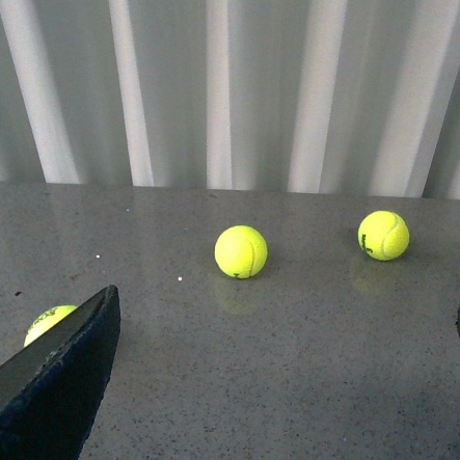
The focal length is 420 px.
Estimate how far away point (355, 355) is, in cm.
43.9
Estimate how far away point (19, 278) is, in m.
0.519
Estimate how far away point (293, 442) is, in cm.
35.4
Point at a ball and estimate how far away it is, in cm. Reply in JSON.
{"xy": [240, 252], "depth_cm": 50.9}
